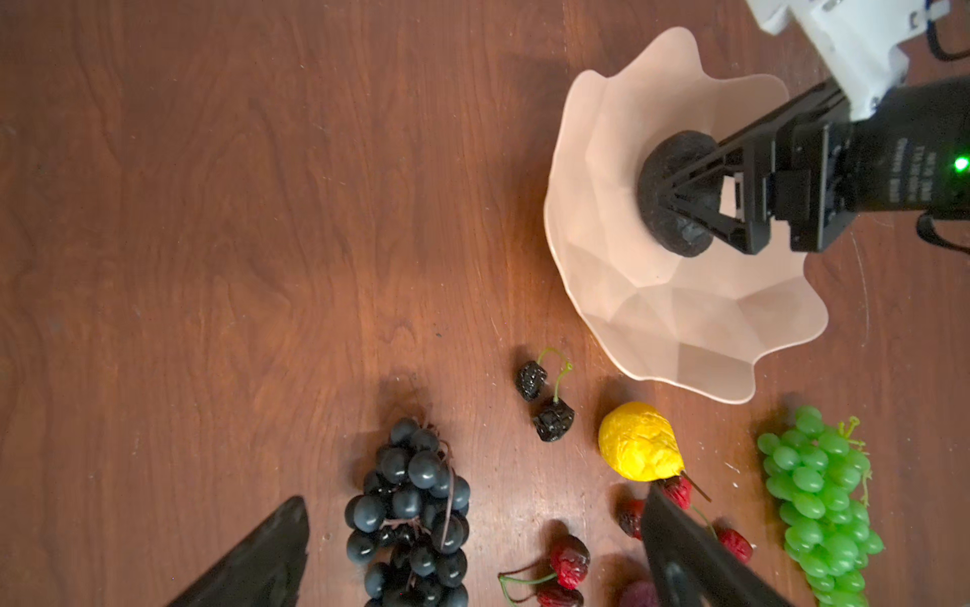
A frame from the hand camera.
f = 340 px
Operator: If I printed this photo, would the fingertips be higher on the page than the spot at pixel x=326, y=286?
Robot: no
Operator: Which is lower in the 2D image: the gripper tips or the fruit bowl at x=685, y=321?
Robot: the gripper tips
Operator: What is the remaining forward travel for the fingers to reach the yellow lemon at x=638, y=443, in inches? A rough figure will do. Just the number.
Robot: 5
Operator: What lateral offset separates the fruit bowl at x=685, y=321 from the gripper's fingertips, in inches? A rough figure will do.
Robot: right: 7
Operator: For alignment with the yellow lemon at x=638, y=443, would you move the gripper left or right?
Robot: right
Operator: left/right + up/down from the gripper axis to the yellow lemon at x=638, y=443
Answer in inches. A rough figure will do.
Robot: right: 5 / down: 4
